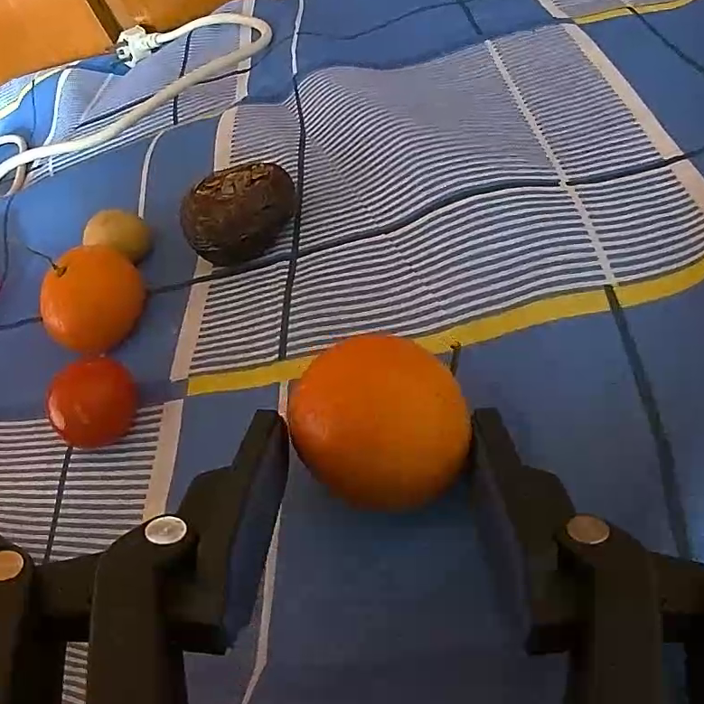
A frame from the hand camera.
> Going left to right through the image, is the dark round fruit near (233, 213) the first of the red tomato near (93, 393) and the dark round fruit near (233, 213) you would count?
no
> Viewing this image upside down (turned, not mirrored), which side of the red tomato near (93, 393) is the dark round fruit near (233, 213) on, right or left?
left
